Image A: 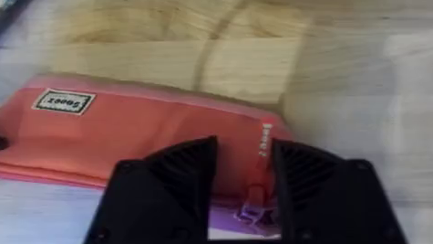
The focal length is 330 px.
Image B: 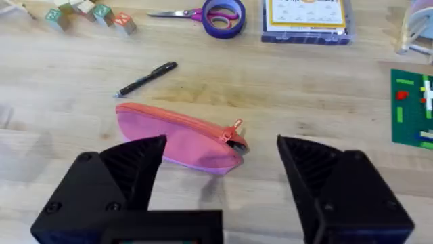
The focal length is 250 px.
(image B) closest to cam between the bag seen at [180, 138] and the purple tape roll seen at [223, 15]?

The bag

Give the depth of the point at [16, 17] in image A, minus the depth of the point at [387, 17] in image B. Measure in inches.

-11.4in

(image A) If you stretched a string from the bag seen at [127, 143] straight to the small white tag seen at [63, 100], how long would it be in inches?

2.5in

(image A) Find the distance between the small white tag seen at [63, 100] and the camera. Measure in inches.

9.4in

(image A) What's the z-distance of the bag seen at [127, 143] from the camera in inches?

8.4in

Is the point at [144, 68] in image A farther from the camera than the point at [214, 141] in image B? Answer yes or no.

No

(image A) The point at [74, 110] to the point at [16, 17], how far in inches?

4.2in

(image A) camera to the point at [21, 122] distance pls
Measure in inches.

9.0in

